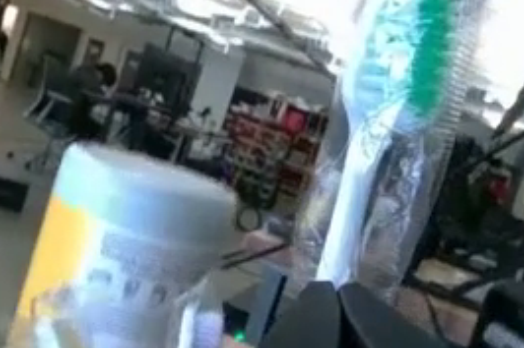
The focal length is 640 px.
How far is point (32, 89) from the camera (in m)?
4.493
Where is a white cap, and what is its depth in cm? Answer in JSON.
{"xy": [154, 197], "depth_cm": 34.2}
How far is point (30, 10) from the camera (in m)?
4.547
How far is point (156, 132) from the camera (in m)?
4.484
